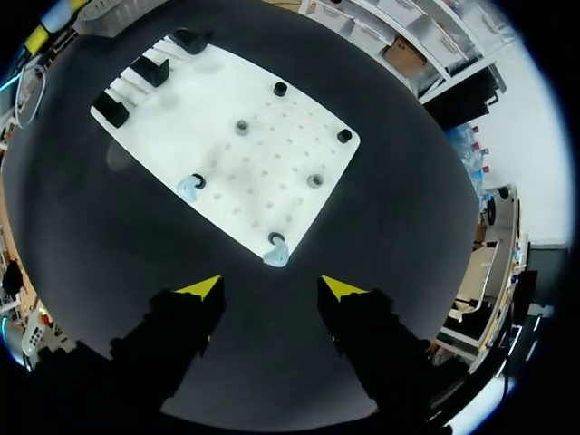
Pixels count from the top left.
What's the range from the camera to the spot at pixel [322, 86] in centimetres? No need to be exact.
19
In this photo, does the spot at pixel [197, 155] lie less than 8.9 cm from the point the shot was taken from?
no
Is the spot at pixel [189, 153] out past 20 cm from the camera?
no
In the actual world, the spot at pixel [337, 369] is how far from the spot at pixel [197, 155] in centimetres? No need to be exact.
29
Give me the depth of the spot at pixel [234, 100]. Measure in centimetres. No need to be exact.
16
